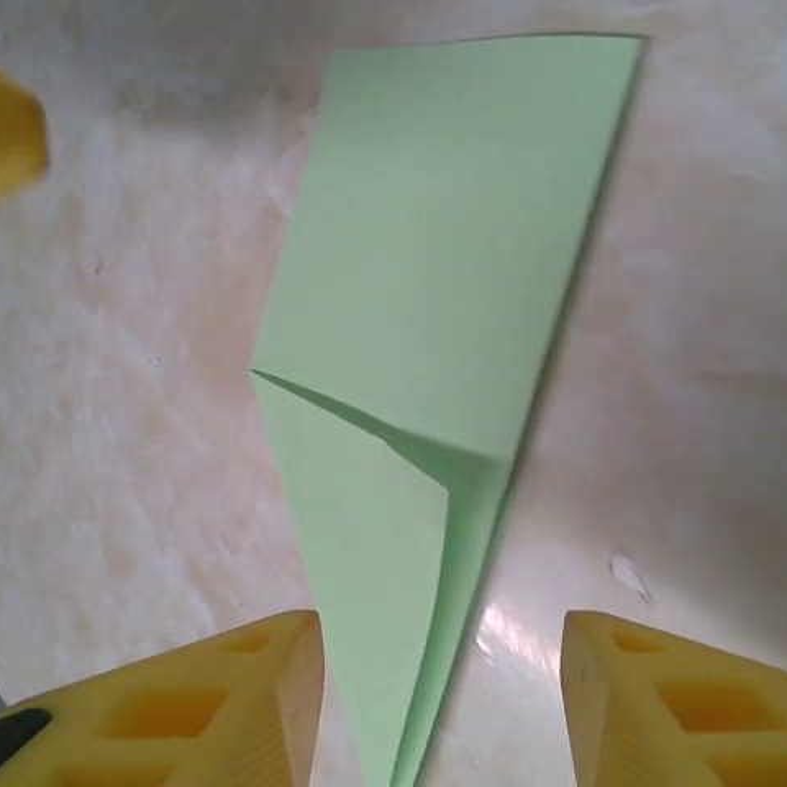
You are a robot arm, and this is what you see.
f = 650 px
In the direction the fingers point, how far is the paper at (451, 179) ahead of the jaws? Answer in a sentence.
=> The axial distance from the jaws to the paper at (451, 179) is 0.105 m.
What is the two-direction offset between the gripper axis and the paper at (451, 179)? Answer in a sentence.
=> Centering the claw on the paper at (451, 179) means moving it 0.003 m right and 0.052 m up.
